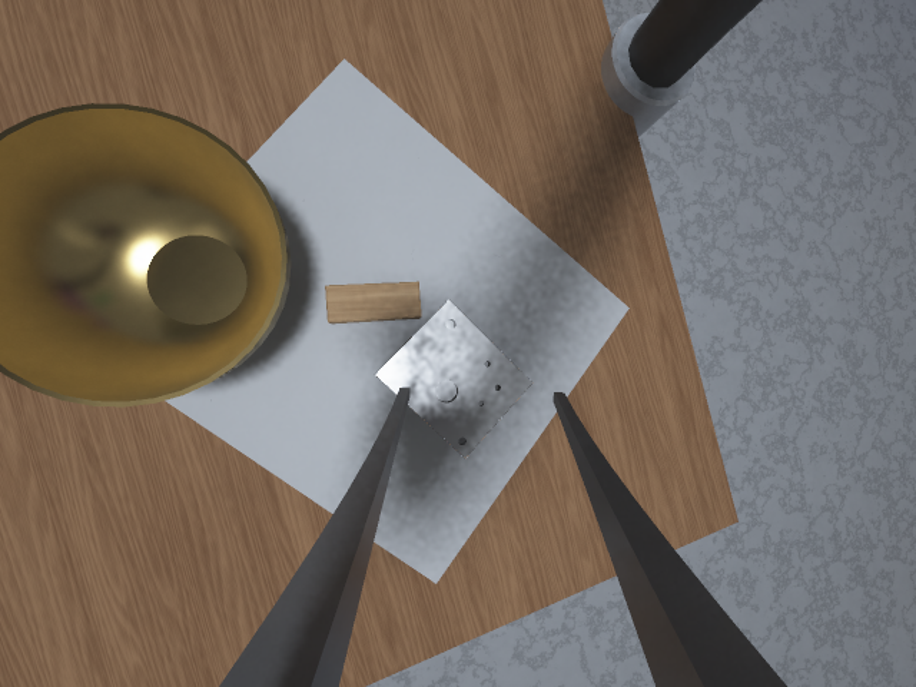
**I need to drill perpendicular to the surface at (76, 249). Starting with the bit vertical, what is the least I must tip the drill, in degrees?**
51°

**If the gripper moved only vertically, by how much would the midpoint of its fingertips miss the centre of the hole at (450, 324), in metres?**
0.041m

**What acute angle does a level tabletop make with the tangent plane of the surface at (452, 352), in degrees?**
0°

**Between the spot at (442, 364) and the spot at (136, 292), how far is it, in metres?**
0.237m

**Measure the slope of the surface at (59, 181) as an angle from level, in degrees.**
68°

